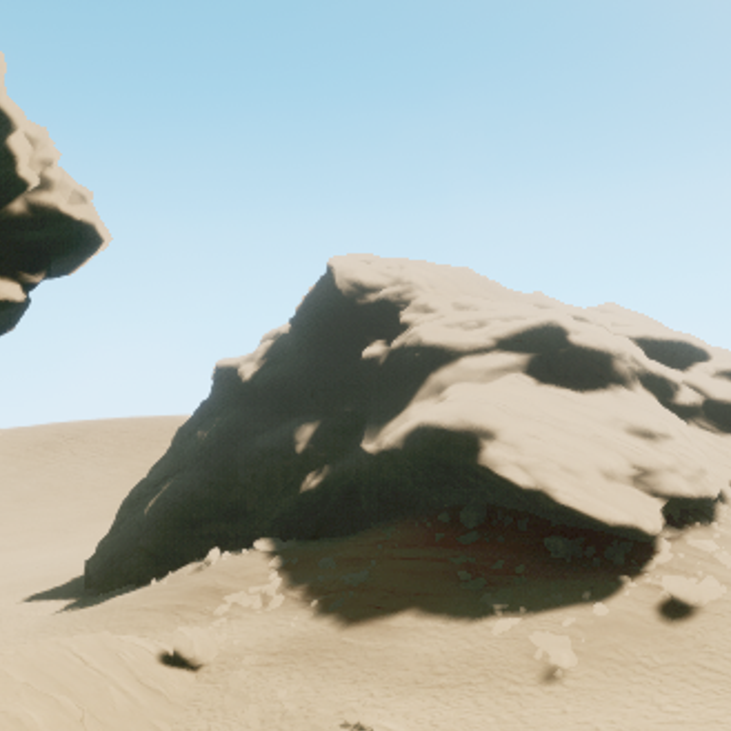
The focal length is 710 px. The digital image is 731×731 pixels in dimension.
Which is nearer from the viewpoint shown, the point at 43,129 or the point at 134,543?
the point at 43,129

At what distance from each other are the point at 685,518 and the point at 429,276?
1117 inches

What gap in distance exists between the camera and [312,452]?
43.7 metres

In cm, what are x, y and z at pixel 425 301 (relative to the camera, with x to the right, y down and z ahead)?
(450, -468, 5003)

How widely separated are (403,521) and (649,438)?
500 inches

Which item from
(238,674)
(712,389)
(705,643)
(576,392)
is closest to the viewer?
(705,643)

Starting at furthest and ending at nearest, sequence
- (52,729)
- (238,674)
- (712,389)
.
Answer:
(712,389), (238,674), (52,729)

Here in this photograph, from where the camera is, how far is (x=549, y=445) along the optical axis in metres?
32.5

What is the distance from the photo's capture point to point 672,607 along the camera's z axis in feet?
83.5

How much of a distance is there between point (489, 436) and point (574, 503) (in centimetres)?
592

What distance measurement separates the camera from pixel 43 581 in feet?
193

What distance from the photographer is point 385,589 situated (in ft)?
102

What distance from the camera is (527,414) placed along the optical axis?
35169mm

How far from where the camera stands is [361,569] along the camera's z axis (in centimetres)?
3363

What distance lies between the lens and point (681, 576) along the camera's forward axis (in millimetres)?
26168

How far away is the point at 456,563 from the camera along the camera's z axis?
31597 mm

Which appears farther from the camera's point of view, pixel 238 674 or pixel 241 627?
pixel 241 627

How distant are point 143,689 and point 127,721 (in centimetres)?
248

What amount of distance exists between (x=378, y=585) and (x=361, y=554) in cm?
351

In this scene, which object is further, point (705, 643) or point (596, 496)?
point (596, 496)

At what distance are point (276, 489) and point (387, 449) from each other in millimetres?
9652

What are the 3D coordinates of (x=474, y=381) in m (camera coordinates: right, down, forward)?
(6.30, 0.76, 39.80)

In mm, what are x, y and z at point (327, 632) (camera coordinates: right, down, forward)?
(-1194, 10126, 29618)
